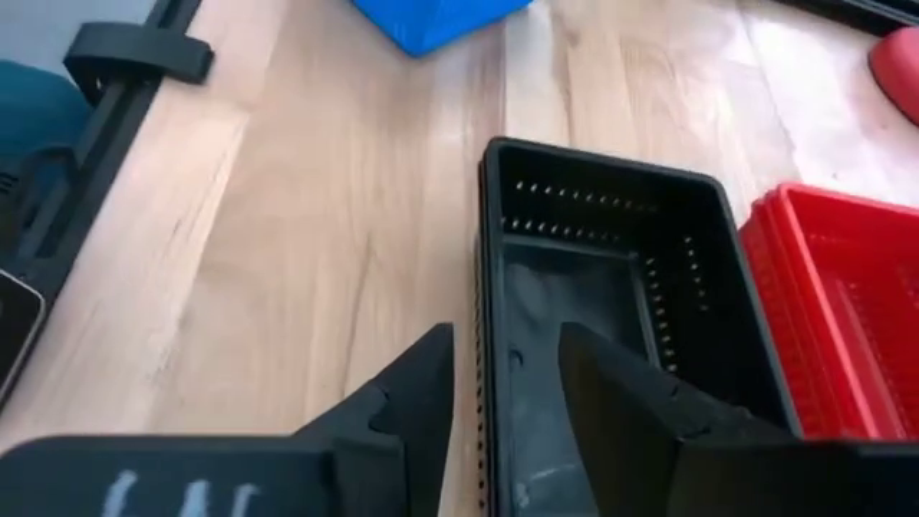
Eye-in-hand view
I need to know whether the blue basket seen at (422,23) is less than 4.5 inches from the hand's fingertips.
No
how far is the black basket seen at (610,256) in front of gripper along the direction its pointing
Report lengths in inches.
5.3 inches
right shift needed to reach the black basket seen at (610,256)?
Yes
